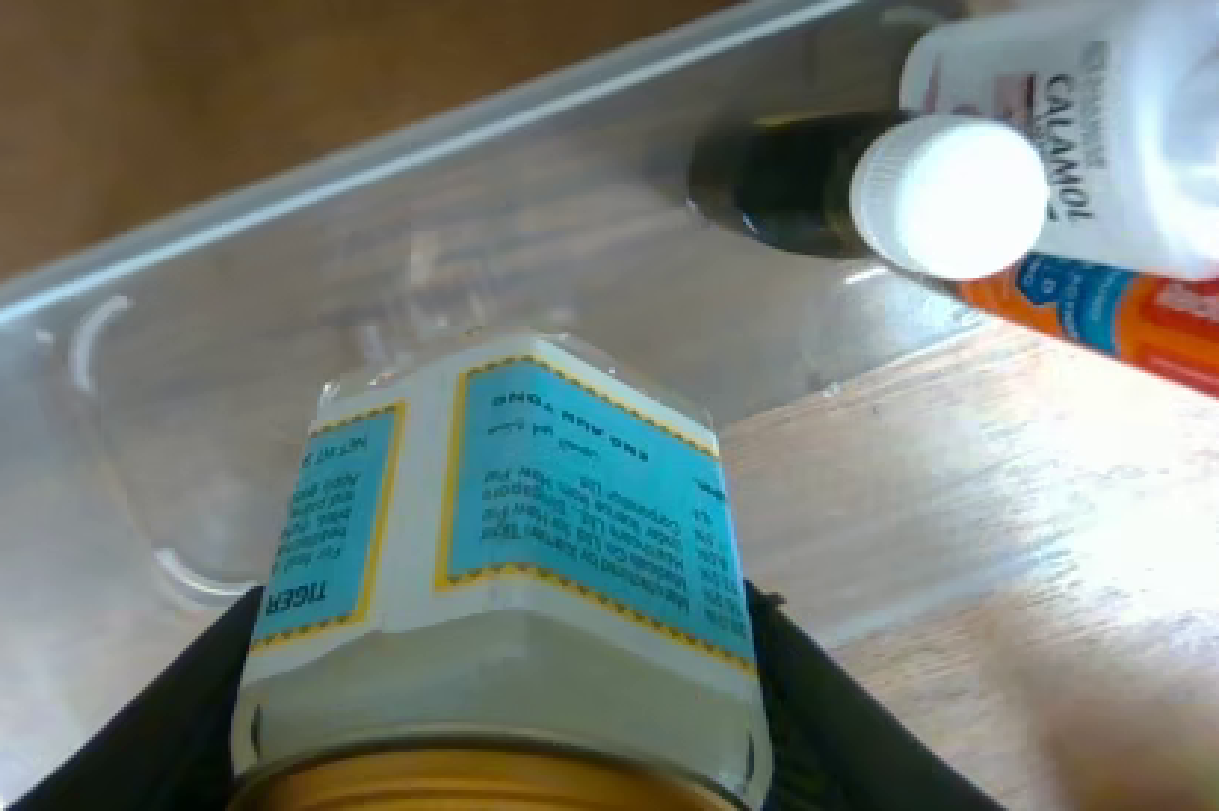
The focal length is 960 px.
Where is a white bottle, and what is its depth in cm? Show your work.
Pixel: (1069, 69)
Edge pixels: (1081, 5), (1093, 263)
Span in the image = √((1093 - 1081)² + (263 - 5)²) = 258 px
True span ≈ 5.8 cm
Depth = focal length · true span / span in the image = 960 · 5.8 / 258 = 21.6 cm
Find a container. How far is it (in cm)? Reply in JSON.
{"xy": [36, 451], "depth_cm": 29.0}
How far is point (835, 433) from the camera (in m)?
0.31
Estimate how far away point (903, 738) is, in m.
0.06
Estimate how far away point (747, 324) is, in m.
0.30
